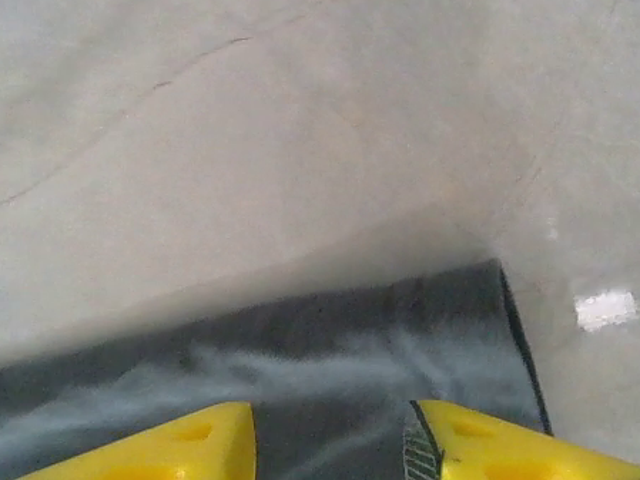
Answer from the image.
depth to the surface at (300,157): 12.3 centimetres
the surface at (421,371) distance from the surface at (452,17): 8.0 centimetres
depth at the surface at (526,127): 11.4 centimetres
